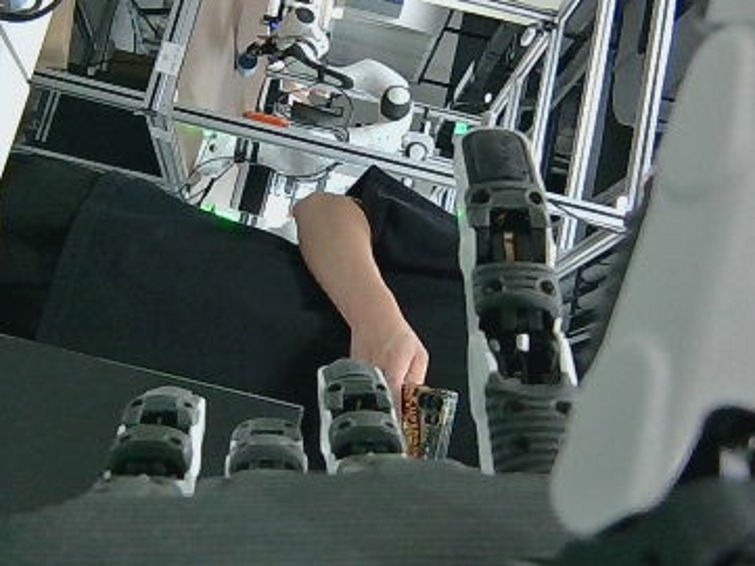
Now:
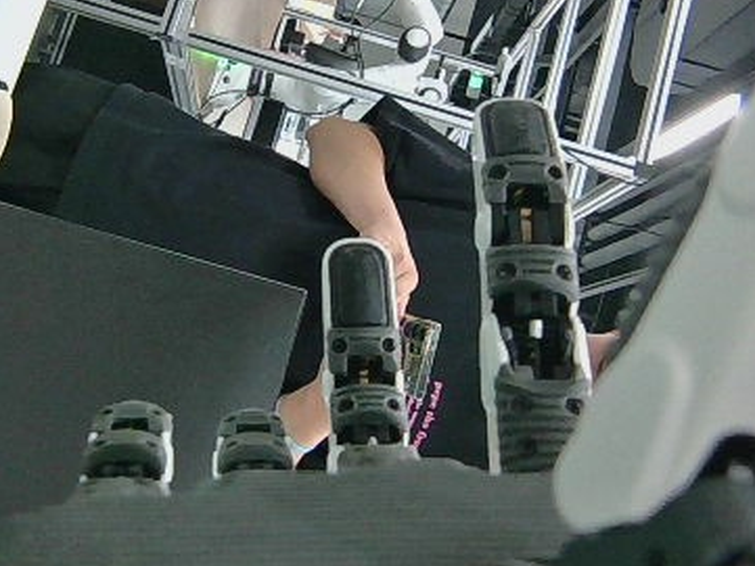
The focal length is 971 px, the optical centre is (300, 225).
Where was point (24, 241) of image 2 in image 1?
[10, 371]
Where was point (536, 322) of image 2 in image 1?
moved
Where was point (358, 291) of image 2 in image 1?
hidden
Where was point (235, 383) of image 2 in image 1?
hidden
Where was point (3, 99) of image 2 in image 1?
out of view
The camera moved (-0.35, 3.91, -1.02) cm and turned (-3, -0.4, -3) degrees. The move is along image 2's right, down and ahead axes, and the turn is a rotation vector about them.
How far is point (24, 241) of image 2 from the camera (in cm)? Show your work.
Match in image 1: (10, 371)
Lens distortion: small
Without the rotation = (10, 371) rotated by (3, 0.4, 3) degrees = (13, 304)
Shift in y = 304 - 241 = 63 px
Pixels from centre = 304 - 225 = 79 px
Depth = (focal length · move down - pixels from centre · move ahead) / shift = (971 · 3.91 - 79 · (-1.02)) / 63 = (3796.61 - (-80.58)) / 63 = 3877.19 / 63 = 61.5 cm
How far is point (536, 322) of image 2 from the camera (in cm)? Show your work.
Match in image 1: it moved, so can't triangulate
Estimated depth ≈ 19.1 cm
